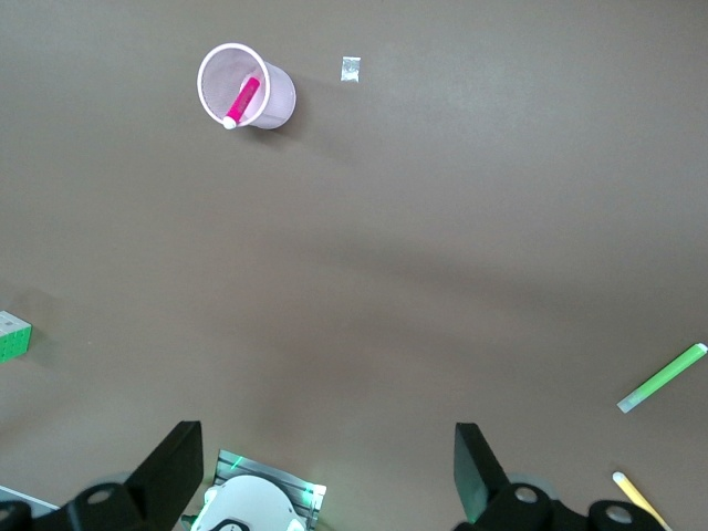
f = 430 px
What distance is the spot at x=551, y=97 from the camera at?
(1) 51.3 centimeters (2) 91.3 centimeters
1

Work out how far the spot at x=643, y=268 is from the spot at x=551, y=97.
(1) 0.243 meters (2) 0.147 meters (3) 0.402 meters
1

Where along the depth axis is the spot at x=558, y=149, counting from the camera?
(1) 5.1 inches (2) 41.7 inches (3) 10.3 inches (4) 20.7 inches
4

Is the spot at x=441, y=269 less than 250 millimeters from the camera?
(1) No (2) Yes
1

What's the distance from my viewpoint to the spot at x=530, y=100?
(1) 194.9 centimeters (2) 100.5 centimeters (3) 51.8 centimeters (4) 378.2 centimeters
3

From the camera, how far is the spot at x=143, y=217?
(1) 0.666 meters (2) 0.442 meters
1

